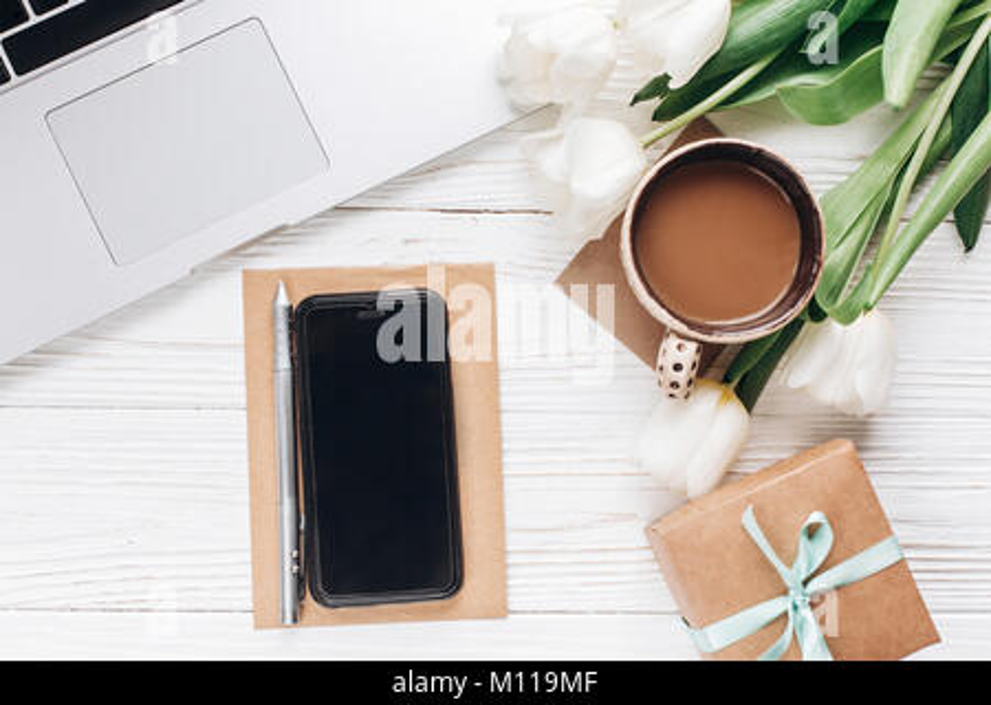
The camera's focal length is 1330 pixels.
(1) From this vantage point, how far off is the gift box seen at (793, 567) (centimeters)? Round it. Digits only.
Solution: 60
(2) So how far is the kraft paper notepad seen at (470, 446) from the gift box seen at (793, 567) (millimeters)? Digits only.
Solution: 162
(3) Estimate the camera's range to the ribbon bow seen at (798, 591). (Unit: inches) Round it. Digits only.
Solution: 24
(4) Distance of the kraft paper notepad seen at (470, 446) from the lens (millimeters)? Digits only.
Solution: 645
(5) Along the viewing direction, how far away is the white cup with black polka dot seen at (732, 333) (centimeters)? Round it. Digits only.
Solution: 58
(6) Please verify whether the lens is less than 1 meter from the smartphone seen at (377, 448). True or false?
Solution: true
